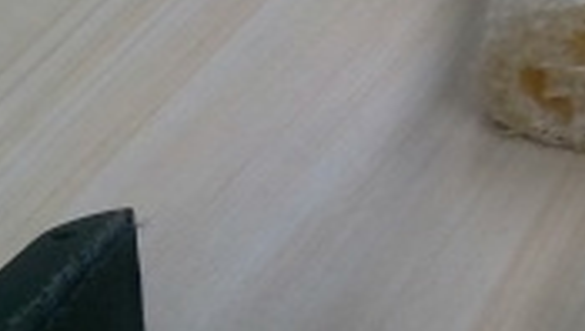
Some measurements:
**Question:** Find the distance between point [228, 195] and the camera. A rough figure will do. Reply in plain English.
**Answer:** Looking through the camera, point [228, 195] is about 15 centimeters away.

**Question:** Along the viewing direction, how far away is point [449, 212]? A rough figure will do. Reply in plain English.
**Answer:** Point [449, 212] appears at a camera distance of 15 centimeters.

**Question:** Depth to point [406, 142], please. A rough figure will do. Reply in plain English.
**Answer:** The estimated depth of point [406, 142] from the camera is 16 centimeters.

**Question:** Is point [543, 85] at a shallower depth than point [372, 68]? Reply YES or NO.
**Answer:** YES

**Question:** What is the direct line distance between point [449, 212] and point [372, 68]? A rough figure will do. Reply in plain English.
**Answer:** The estimated distance from point [372, 68] to point [449, 212] is 4 centimeters.

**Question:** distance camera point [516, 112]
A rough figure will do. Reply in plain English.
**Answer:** The camera sees point [516, 112] at a depth of 15 centimeters.

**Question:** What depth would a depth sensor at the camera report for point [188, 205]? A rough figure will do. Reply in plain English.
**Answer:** Point [188, 205] lies at roughly 15 centimeters from the camera.

